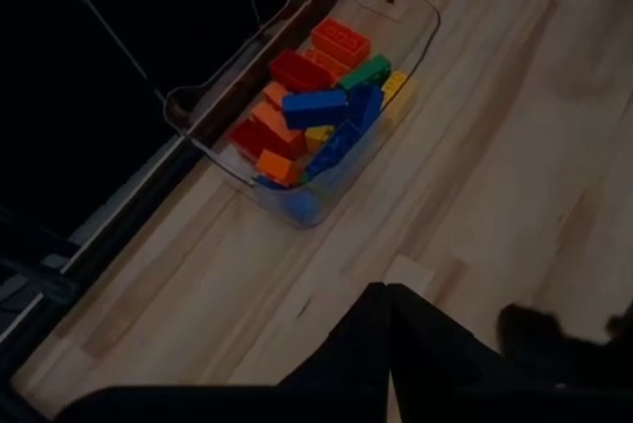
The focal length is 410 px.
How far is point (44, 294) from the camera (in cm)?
41.0
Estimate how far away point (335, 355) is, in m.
0.067
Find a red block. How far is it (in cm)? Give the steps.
Location: (335, 38)
Opposite edges: (315, 28), (367, 57)
Apparent size = √((367 − 315)² + (57 − 28)²) = 60 px
Physical size ≈ 7.7 cm
Distance = focal length × physical size ÷ apparent size = 410 × 7.7 ÷ 60 = 52.6 cm
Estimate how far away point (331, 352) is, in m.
0.069
